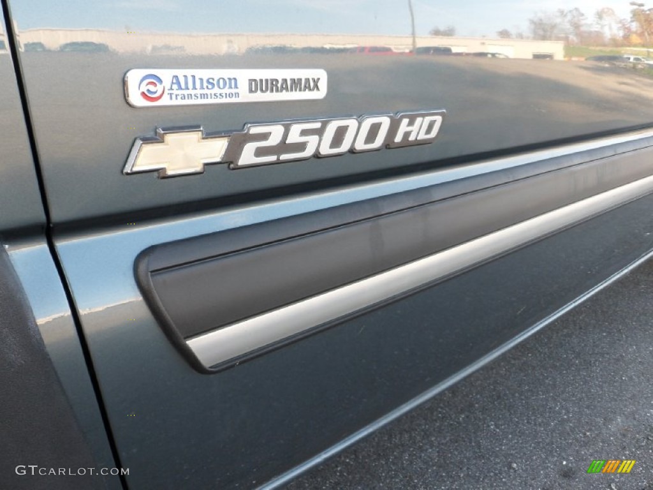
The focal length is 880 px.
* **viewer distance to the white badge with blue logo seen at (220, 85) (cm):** 87.5
